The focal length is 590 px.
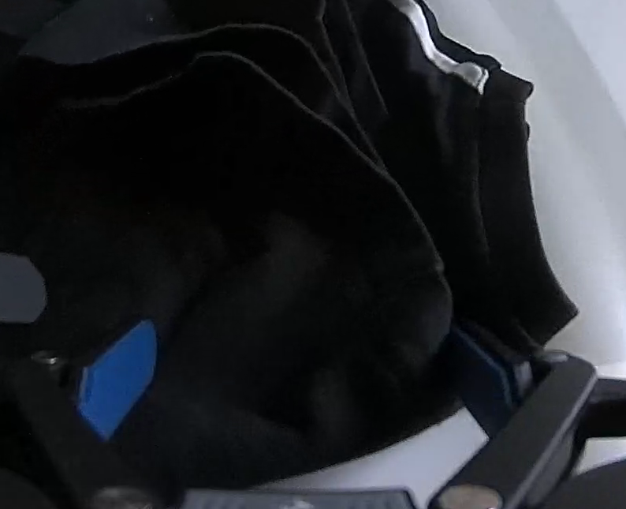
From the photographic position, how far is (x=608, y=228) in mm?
181

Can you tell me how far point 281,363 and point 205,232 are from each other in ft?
0.14

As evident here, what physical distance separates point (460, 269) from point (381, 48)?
75mm

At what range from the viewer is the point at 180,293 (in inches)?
6.02

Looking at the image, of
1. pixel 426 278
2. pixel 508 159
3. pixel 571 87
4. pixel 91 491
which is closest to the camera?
pixel 91 491

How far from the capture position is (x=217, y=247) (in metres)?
0.16

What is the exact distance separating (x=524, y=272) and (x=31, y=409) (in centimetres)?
12.3

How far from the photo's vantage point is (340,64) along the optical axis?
0.17 meters

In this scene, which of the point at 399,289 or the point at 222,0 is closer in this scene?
the point at 399,289

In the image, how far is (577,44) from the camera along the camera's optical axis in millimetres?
228

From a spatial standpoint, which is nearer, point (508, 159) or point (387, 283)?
point (387, 283)

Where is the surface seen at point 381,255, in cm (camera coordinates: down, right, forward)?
(0.0, 1.7, 14.5)

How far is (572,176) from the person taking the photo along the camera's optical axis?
0.631 ft

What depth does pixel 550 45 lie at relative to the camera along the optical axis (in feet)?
0.75

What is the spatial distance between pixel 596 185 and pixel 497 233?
6.1 centimetres

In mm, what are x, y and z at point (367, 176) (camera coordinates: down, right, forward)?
(-19, 13, 141)

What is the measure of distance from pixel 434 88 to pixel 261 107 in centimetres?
6.5

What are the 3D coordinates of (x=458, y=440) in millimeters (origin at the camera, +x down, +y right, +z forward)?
(47, 36, 138)

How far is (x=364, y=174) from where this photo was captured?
0.14 metres

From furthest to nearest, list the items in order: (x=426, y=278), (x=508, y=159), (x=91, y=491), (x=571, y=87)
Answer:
(x=571, y=87) > (x=508, y=159) > (x=426, y=278) > (x=91, y=491)

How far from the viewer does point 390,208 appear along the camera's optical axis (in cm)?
14.2

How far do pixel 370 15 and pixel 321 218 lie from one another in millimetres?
75
